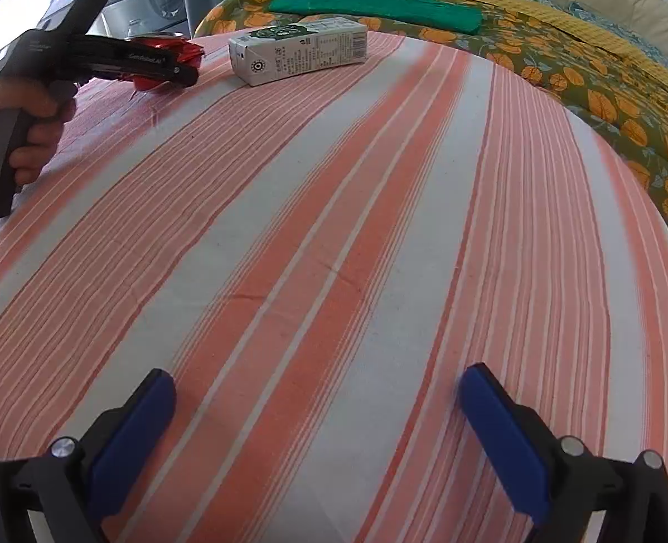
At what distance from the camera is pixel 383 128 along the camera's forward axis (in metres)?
0.207

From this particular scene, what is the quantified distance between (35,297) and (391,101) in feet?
0.869

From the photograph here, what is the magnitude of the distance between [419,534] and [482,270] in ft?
0.350

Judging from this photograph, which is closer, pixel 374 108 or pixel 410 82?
pixel 374 108

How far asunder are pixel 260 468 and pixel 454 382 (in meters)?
0.070

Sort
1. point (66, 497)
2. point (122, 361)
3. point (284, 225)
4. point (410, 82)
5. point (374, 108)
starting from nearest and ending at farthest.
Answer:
1. point (66, 497)
2. point (122, 361)
3. point (284, 225)
4. point (374, 108)
5. point (410, 82)

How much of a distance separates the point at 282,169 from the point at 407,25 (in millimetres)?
373

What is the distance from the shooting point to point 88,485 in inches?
1.97

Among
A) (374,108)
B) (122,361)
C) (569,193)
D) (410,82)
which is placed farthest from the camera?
(410,82)

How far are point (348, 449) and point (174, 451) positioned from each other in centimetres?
5.7

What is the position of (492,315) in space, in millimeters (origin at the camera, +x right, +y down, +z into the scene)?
(63, 17, 126)

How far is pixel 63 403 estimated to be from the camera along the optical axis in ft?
0.313

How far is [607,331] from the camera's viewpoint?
120 millimetres

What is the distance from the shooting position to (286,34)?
237 millimetres

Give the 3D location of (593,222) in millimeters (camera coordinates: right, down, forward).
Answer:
(159, -31, 165)

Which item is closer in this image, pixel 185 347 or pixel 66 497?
pixel 66 497

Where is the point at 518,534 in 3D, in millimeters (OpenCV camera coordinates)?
(62, 85, 75)

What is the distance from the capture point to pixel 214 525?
0.078 meters

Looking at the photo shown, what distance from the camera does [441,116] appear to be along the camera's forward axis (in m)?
0.224

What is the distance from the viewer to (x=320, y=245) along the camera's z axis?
145 millimetres

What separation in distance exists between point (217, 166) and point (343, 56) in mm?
180

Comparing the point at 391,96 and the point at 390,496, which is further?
the point at 391,96

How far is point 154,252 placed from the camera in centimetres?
14.2
